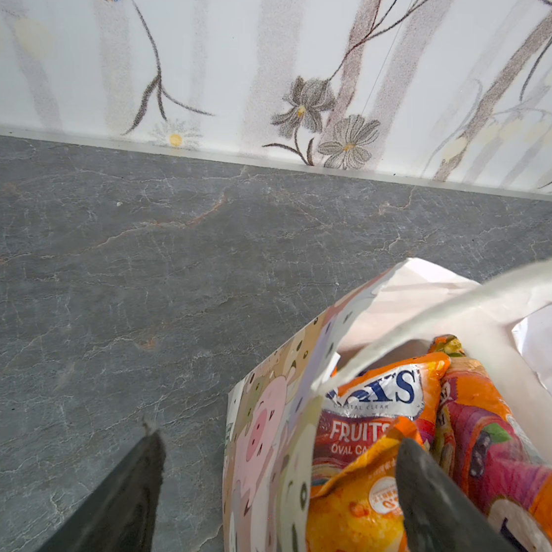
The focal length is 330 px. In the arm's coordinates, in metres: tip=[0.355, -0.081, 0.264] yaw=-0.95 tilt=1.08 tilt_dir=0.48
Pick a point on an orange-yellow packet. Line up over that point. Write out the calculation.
Orange-yellow packet: at (355, 518)
Spot straight below the gripper: (205, 487)
Offset right in the image: about 0.046 m
Offset up in the image: about -0.016 m
Image right, in the arm's axes = (cos(yaw), sin(yaw)) = (cos(-0.95), sin(-0.95)) = (0.582, -0.813)
Image up, in the arm's axes = (-sin(yaw), cos(yaw)) = (0.813, 0.582)
Move = offset right * image right + offset up * image up = 0.046 * (0.582, -0.813) + (-0.016) * (0.813, 0.582) = (0.014, -0.047) m
Goal = tip + move = (0.355, -0.081) + (0.014, -0.047) = (0.369, -0.128) m
Distance to move = sqrt(0.014^2 + (-0.047)^2) = 0.049 m
Lined up before the move (within 0.02 m)? 0.049 >= 0.02, so no
